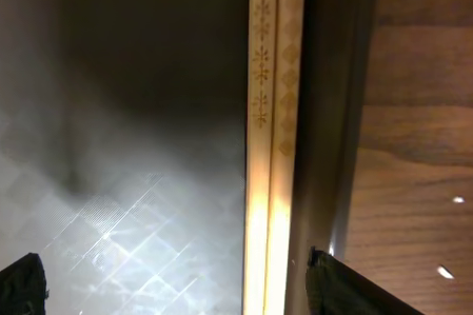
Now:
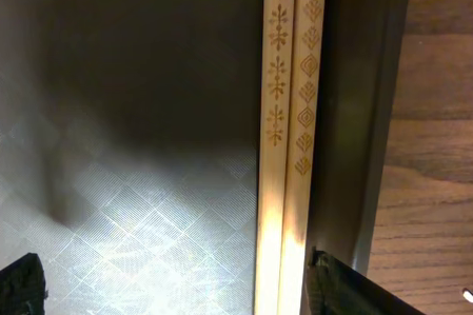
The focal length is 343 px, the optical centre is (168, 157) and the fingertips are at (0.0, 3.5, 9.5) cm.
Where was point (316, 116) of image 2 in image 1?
[297, 101]
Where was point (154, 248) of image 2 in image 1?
[151, 225]
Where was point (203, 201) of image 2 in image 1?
[196, 181]
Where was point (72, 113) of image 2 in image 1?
[76, 98]
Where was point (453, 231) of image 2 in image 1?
[428, 210]
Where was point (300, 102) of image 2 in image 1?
[283, 88]
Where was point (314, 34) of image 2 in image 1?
[293, 26]
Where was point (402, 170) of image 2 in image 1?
[379, 153]
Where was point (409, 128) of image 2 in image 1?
[384, 113]
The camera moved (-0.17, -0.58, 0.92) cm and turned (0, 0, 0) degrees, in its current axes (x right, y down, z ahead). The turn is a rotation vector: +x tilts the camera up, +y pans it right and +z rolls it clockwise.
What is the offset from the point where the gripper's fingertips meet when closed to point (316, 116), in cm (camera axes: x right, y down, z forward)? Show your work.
Same point in image 1: (297, 101)
Lens distortion: small
Corrected for the turn = (297, 101) rotated by (0, 0, 0) degrees = (297, 101)
Shift in x = 297 - 316 = -19 px
Pixels from centre = 297 - 168 = 129 px
Depth = (focal length * move right - pixels from centre * move ahead) / shift = (343 * (-0.17) - 129 * 0.92) / (-19) = (-58.31 - 118.68) / (-19) = -176.99 / (-19) = 9.3 cm
Right of the camera = (x - centre x) * depth / focal length = (316 - 168) * 9.3 / 343 = 4.0 cm
Down from the camera = (y - centre y) * depth / focal length = (116 - 157) * 9.3 / 343 = -1.1 cm
Offset = (right, down, depth) - fingertips = (4.0, -1.1, 9.3) - (0.0, 3.5, 9.5) = (4.0, -4.6, -0.2) cm
Would the fingertips close on that exact spot? no
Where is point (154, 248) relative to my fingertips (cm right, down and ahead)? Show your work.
Same point in image 1: (151, 225)
Lens distortion: small
Corrected for the turn = (151, 225) rotated by (0, 0, 0) degrees = (151, 225)
Shift in y = 225 - 248 = -23 px
Pixels from centre = 225 - 157 = 68 px
Depth = (focal length * move down - pixels from centre * move ahead) / shift = (343 * (-0.58) - 68 * 0.92) / (-23) = (-198.94 - 62.56) / (-23) = -261.5 / (-23) = 11.4 cm
Right of the camera = (x - centre x) * depth / focal length = (154 - 168) * 11.4 / 343 = -0.5 cm
Down from the camera = (y - centre y) * depth / focal length = (248 - 157) * 11.4 / 343 = 3.0 cm
Offset = (right, down, depth) - fingertips = (-0.5, 3.0, 11.4) - (0.0, 3.5, 9.5) = (-0.5, -0.5, 1.9) cm
Would the fingertips close on that exact spot? no
